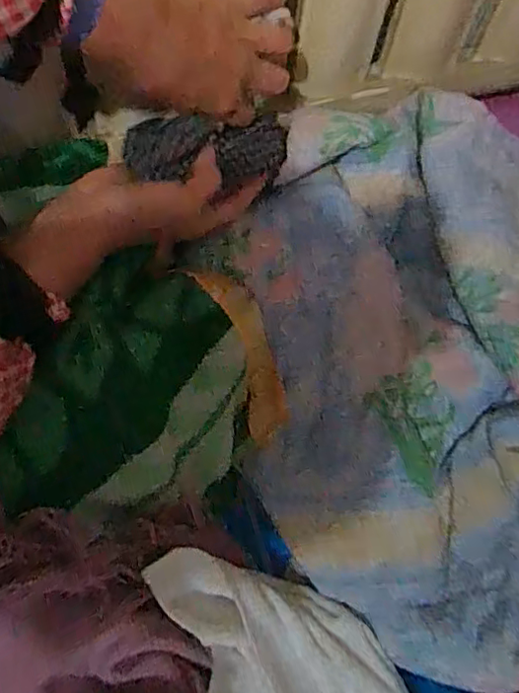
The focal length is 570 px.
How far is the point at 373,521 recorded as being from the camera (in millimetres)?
379

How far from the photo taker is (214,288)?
15.81 inches

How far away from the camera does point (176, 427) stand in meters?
0.366

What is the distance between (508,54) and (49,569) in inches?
21.64

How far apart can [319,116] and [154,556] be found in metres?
0.327

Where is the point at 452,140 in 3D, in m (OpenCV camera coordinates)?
(0.138, -0.159, 0.439)

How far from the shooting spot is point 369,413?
0.399 metres

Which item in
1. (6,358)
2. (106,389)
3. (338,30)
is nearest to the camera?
(6,358)

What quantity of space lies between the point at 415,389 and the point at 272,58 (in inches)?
9.83

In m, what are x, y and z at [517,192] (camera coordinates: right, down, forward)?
(0.187, -0.123, 0.457)

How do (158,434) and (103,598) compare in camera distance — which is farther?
(158,434)

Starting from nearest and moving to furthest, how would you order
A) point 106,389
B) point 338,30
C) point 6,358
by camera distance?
point 6,358 < point 106,389 < point 338,30

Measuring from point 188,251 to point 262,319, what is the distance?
0.239 feet

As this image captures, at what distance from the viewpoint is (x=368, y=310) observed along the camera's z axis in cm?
42.0

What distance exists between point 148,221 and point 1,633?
0.243 m

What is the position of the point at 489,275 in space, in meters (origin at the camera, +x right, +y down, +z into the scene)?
(0.154, -0.056, 0.430)

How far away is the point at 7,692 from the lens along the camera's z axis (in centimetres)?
29.7

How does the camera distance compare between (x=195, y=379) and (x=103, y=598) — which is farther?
(x=195, y=379)

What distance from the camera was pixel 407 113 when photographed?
0.501 meters

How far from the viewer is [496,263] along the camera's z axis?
43.4 cm

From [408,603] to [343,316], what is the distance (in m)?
0.176

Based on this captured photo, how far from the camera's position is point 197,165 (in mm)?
350

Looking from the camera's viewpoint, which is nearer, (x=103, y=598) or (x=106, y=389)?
(x=103, y=598)
